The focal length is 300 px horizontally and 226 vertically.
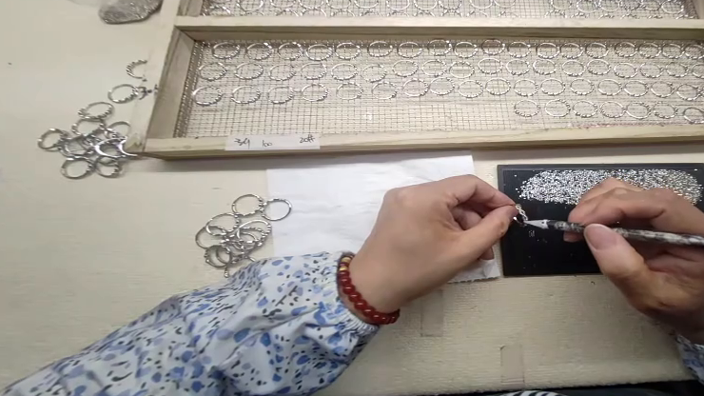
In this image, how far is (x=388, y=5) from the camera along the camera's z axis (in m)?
0.248

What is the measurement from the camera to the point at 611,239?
0.123 metres

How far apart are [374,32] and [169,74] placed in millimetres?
159

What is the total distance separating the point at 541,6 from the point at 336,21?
0.609 ft

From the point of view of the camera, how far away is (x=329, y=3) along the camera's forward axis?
0.264 meters

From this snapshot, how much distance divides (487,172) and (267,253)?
0.177 meters

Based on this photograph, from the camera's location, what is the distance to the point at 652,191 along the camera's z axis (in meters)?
0.106

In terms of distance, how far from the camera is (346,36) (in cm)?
25.4

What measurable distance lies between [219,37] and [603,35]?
1.085 ft

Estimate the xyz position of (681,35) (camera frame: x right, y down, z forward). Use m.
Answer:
(0.275, -0.185, 0.158)

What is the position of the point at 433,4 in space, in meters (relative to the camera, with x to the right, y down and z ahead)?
(0.063, -0.230, 0.236)

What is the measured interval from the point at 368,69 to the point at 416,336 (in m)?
0.268

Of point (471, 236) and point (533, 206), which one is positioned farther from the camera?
point (533, 206)

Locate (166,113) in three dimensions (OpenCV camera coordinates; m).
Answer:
(-0.129, -0.086, 0.280)

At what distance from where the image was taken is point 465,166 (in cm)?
21.7

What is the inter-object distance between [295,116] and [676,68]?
0.337m

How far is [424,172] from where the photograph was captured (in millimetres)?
230

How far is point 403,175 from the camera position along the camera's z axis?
236mm

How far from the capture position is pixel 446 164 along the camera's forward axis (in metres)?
0.221

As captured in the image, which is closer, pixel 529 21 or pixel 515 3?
pixel 529 21
